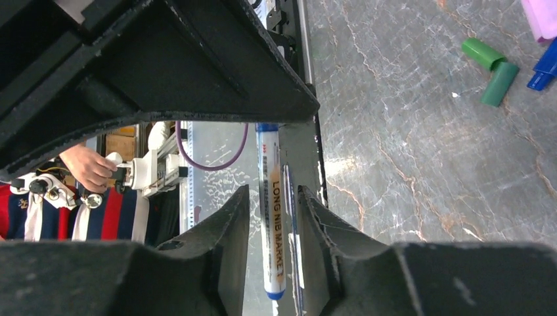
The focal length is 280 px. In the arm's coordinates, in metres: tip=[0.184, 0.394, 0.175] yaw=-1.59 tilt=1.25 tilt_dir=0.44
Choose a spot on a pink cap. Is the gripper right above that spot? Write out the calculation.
Pink cap: pixel (542, 13)
Going straight down, the gripper lands at: (426, 192)
Error right in the picture ≈ 0.089 m
Error up in the picture ≈ 0.112 m
Picture right, in the arm's axes = (cos(yaw), sin(yaw)) = (cos(-1.59), sin(-1.59)) = (-0.019, -1.000)
Picture up, in the arm's axes = (-sin(yaw), cos(yaw)) = (1.000, -0.019)
Move = error right * picture right + error up * picture up = 0.089 * (-0.019, -1.000) + 0.112 * (1.000, -0.019) = (0.110, -0.091) m
Goal = tip + move = (0.184, 0.394) + (0.110, -0.091) = (0.294, 0.303) m
Distance to move = sqrt(0.110^2 + (-0.091)^2) = 0.143 m
Lined up (within 0.02 m)? 0.143 >= 0.02, so no
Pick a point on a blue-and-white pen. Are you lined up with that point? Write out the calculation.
Blue-and-white pen: pixel (267, 130)
Going straight down, the gripper lands at: (426, 192)
Error right in the picture ≈ 0.016 m, after correcting for the viewing angle (in raw pixels, the point is left of the landing spot)
Error up in the picture ≈ 0.027 m
Picture right, in the arm's axes = (cos(yaw), sin(yaw)) = (cos(-1.59), sin(-1.59)) = (-0.019, -1.000)
Picture up, in the arm's axes = (-sin(yaw), cos(yaw)) = (1.000, -0.019)
Move = error right * picture right + error up * picture up = 0.016 * (-0.019, -1.000) + 0.027 * (1.000, -0.019) = (0.027, -0.017) m
Goal = tip + move = (0.184, 0.394) + (0.027, -0.017) = (0.211, 0.377) m
Distance to move = sqrt(0.027^2 + (-0.017)^2) = 0.032 m
Lined up (within 0.02 m)? 0.032 >= 0.02, so no
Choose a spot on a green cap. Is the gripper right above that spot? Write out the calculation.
Green cap: pixel (476, 49)
Going straight down, the gripper lands at: (426, 192)
Error right in the picture ≈ 0.051 m
Error up in the picture ≈ 0.107 m
Picture right, in the arm's axes = (cos(yaw), sin(yaw)) = (cos(-1.59), sin(-1.59)) = (-0.019, -1.000)
Picture up, in the arm's axes = (-sin(yaw), cos(yaw)) = (1.000, -0.019)
Move = error right * picture right + error up * picture up = 0.051 * (-0.019, -1.000) + 0.107 * (1.000, -0.019) = (0.106, -0.053) m
Goal = tip + move = (0.184, 0.394) + (0.106, -0.053) = (0.290, 0.341) m
Distance to move = sqrt(0.106^2 + (-0.053)^2) = 0.119 m
Lined up (within 0.02 m)? 0.119 >= 0.02, so no
